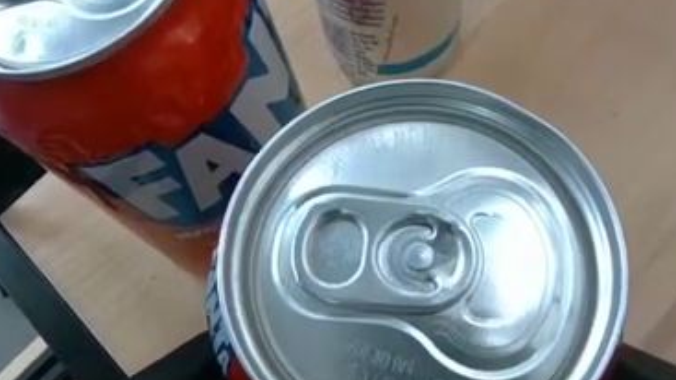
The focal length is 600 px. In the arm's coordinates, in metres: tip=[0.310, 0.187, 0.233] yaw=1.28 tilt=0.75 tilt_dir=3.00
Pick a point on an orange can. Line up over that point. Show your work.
Orange can: pixel (424, 286)
Going straight down, the gripper lands at: (408, 359)
Gap right in the picture ≈ 0.004 m
Gap up in the picture ≈ 0.004 m
Picture right, in the arm's axes = (cos(yaw), sin(yaw)) = (cos(1.28), sin(1.28)) = (0.287, 0.958)
Picture up, in the arm's axes = (-sin(yaw), cos(yaw)) = (-0.958, 0.287)
Move = gap right × picture right + gap up × picture up = 0.004 × (0.287, 0.958) + 0.004 × (-0.958, 0.287) = (-0.003, 0.005) m
Goal = tip + move = (0.310, 0.187) + (-0.003, 0.005) = (0.307, 0.192) m
Distance to move = √((-0.003)² + 0.005²) = 0.006 m
Lined up before the move (within 0.02 m)? 0.006 < 0.02, so yes
